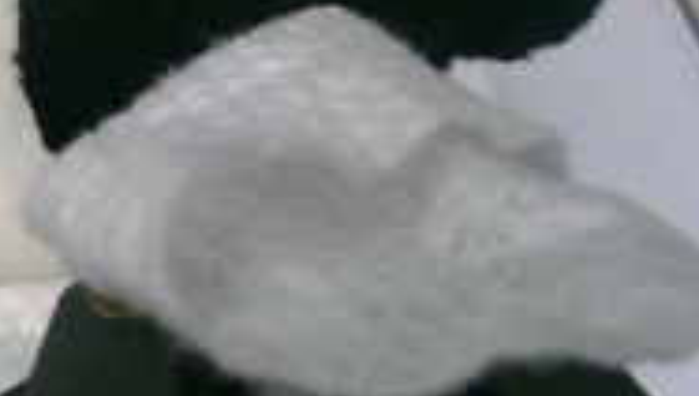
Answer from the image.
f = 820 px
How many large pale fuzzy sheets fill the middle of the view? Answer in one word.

One

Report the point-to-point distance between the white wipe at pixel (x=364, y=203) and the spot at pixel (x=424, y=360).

Just about 1.5 cm.

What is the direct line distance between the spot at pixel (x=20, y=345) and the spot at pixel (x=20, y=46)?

Estimated: 4.3 cm.

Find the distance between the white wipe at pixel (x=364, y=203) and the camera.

It's about 8.0 cm away.

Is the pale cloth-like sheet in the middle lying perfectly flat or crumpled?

It is crumpled, with folds in it.

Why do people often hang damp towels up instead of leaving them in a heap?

Hanging them lets air reach more of the fabric, so they dry faster and don't turn musty.

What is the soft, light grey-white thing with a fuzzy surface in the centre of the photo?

It looks like a piece of soft, fuzzy fabric or a wipe.

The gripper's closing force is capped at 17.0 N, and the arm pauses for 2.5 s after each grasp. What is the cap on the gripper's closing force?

17.0 N

